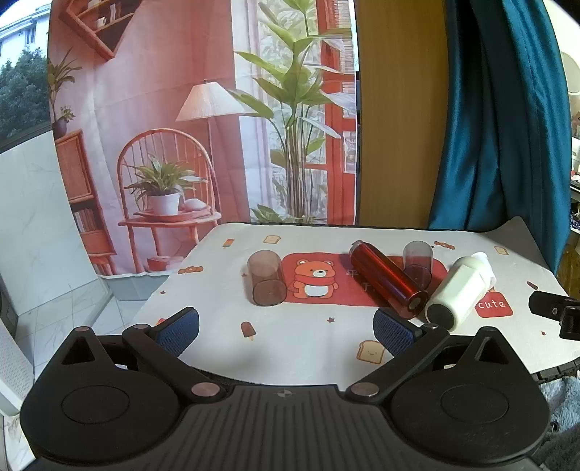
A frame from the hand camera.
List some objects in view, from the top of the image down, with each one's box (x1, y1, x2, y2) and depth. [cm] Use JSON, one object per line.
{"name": "red metallic thermos", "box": [350, 241, 429, 319], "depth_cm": 45.5}
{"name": "transparent plastic cup", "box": [403, 241, 433, 289], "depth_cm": 49.6}
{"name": "transparent plastic cup", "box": [247, 250, 287, 306], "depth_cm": 46.7}
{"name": "white bottle", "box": [424, 252, 496, 331], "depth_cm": 38.2}

